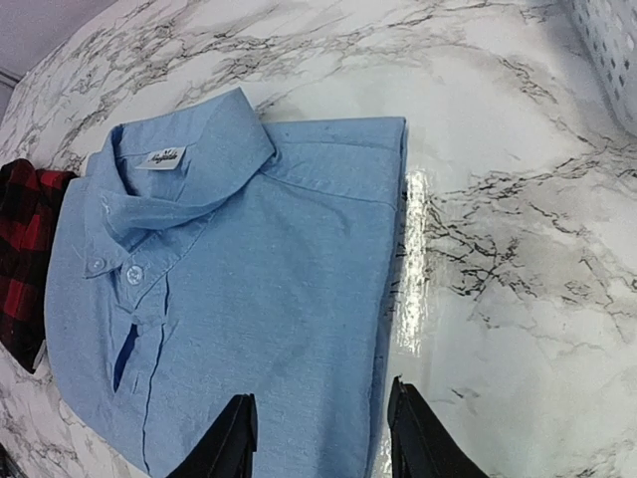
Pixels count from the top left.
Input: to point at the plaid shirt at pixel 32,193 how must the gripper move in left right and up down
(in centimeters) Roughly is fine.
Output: 30 cm to the left, 0 cm up.
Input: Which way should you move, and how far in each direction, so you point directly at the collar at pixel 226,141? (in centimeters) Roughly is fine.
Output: 4 cm to the left, 6 cm up.
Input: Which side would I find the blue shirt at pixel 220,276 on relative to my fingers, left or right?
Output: Left.
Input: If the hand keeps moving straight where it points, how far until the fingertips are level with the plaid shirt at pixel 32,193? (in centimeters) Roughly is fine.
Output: 22 cm.
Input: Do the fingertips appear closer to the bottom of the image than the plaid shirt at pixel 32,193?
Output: Yes.
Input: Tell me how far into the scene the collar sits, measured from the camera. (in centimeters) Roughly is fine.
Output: 17 cm.
